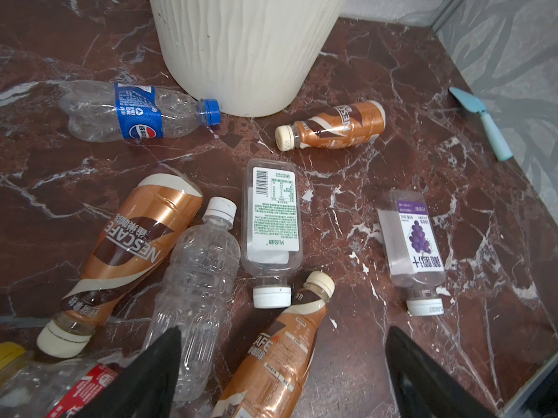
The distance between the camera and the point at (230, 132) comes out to 33.4 centimetres.
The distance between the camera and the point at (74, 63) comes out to 30.0 centimetres.
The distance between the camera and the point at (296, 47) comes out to 26.2 centimetres.
